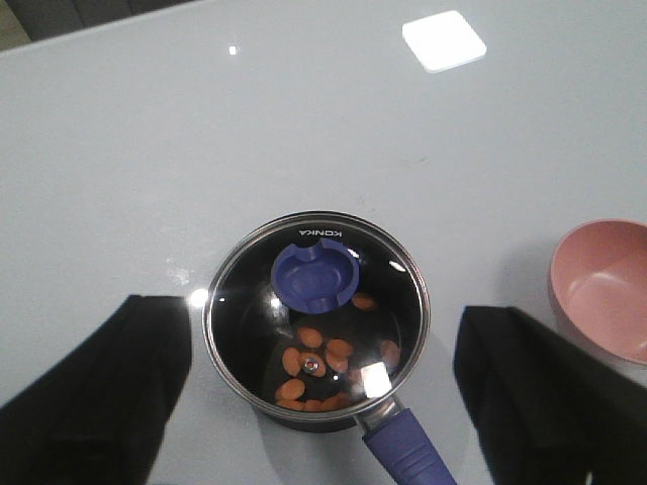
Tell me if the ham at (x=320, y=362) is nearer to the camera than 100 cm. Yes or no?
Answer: Yes
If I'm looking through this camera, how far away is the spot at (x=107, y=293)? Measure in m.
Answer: ~0.484 m
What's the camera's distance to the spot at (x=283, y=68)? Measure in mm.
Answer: ~656 mm
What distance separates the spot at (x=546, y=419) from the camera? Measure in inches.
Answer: ~3.2 in
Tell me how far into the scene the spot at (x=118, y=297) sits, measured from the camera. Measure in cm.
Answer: ~48.1 cm
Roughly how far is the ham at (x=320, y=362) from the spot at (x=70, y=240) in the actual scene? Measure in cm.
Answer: ~29.0 cm
